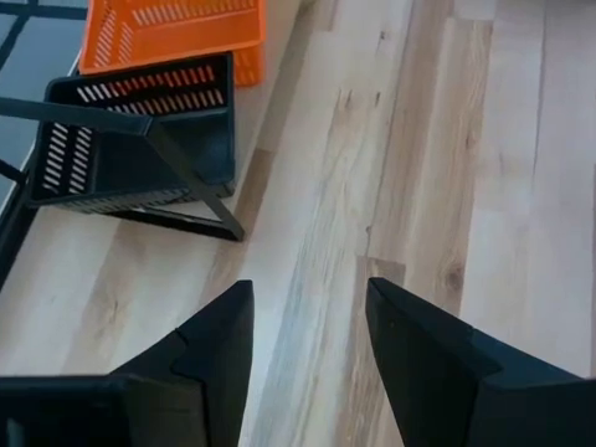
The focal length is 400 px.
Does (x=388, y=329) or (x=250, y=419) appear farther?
(x=250, y=419)

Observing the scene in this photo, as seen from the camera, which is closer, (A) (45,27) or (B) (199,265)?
(B) (199,265)

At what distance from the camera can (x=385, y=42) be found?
41.2cm

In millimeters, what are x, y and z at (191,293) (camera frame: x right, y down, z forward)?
(-91, 60, 339)

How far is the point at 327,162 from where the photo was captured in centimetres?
37.1

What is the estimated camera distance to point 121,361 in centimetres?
32.5

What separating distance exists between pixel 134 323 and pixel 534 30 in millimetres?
458

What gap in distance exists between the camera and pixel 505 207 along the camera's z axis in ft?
1.10

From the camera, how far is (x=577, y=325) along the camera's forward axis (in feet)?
0.98

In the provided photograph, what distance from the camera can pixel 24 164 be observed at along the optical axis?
1.309 ft

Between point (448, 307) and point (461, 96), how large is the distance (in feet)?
0.64

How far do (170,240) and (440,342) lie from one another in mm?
322

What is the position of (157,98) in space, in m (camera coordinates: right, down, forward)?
(-0.120, -0.106, 0.334)

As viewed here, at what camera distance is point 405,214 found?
345mm

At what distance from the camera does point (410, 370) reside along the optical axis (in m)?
0.08

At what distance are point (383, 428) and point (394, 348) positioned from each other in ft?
0.77

